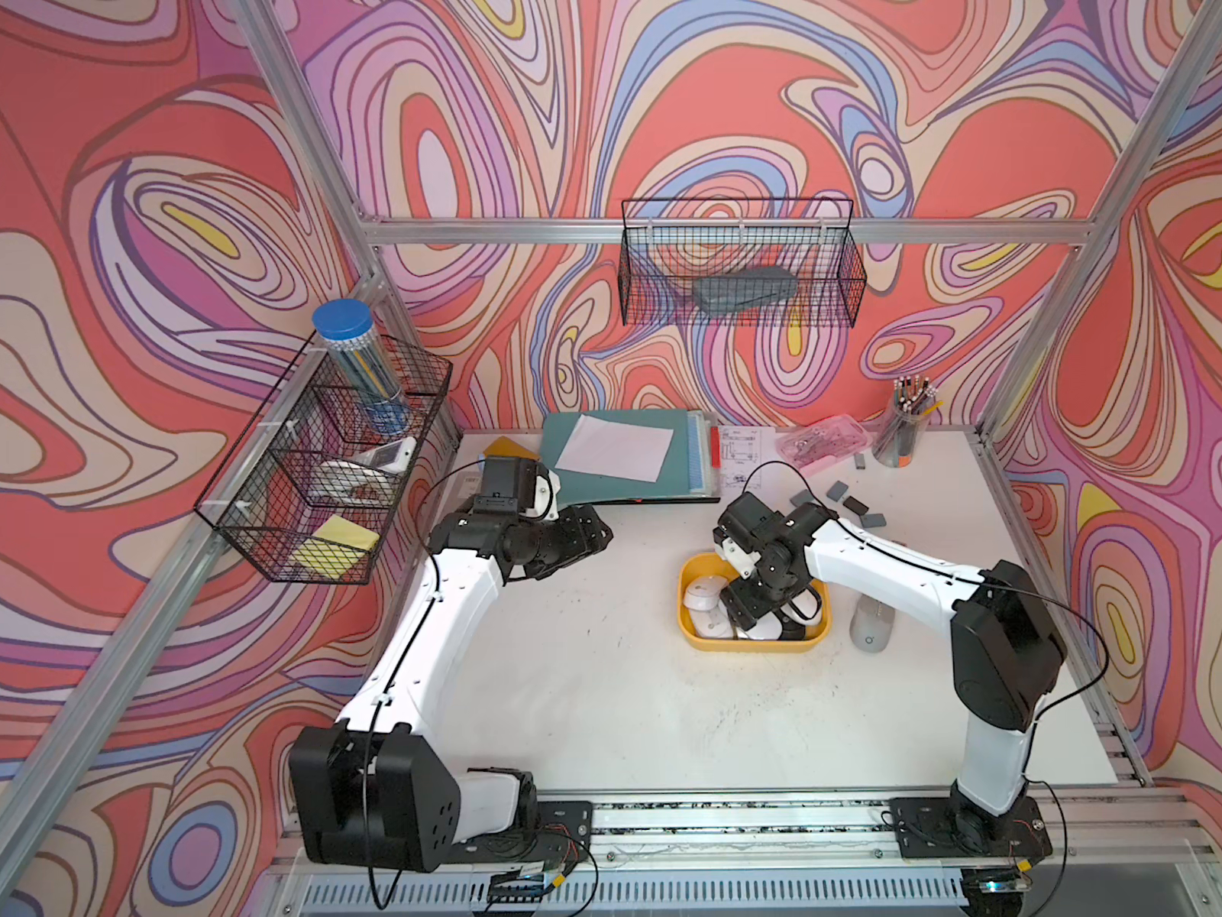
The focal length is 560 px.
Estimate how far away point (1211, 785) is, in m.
0.731
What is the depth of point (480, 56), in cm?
75.3
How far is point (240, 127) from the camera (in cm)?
69.2
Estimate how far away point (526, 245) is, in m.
0.951
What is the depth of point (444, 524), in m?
0.567
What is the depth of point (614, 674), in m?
0.895
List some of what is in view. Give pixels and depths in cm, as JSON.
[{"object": "aluminium base rail", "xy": [652, 856], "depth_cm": 73.5}, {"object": "white paper sheet", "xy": [602, 447], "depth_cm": 116.6}, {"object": "pink plastic clip box", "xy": [816, 445], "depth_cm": 119.5}, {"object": "yellow sticky notes", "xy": [338, 545], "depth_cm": 64.1}, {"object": "dark eraser in basket", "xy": [717, 294], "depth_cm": 90.4}, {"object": "blue lid pencil jar", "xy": [355, 345], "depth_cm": 72.4}]
